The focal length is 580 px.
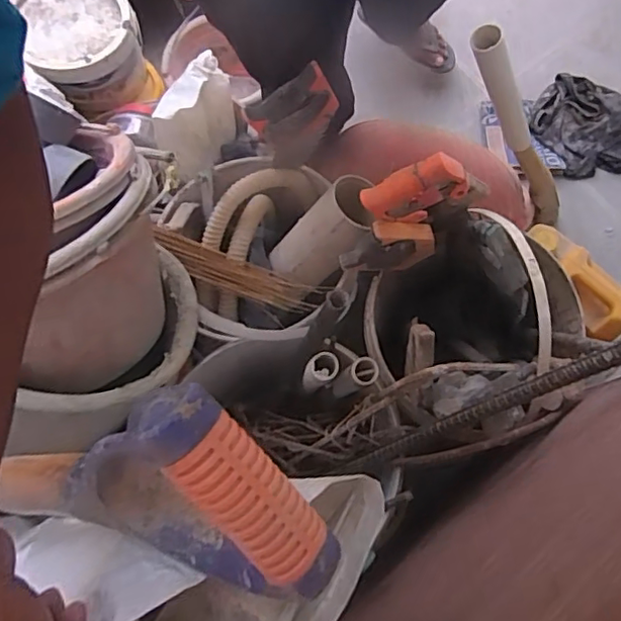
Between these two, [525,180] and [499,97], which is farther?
[525,180]

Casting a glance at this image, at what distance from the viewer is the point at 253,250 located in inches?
34.47

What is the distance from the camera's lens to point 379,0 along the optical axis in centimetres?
90.8

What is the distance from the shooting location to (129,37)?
3.302 feet

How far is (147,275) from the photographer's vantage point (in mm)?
719

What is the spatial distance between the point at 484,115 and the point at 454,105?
3.08 inches

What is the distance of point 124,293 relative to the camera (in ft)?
2.254

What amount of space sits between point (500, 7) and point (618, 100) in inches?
16.10

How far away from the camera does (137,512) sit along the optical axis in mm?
362

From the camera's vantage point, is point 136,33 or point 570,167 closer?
point 136,33

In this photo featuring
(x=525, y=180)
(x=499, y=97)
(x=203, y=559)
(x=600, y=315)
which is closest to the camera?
(x=203, y=559)

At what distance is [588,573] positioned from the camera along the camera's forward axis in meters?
0.305

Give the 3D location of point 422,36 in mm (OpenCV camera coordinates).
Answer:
(252, -630, 1205)

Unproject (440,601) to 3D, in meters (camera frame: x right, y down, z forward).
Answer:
(0.109, 0.221, 0.498)

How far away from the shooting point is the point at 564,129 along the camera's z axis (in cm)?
117.6

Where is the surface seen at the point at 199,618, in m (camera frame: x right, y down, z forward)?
(-0.055, 0.163, 0.380)

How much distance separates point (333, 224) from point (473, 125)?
2.171 ft

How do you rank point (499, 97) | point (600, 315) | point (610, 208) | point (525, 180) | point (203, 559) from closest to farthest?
point (203, 559)
point (499, 97)
point (600, 315)
point (525, 180)
point (610, 208)

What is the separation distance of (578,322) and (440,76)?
29.66 inches

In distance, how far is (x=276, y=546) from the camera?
0.281m

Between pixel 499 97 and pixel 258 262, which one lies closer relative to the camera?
pixel 499 97

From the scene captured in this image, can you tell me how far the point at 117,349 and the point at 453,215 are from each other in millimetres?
523

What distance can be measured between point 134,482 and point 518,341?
2.396 feet
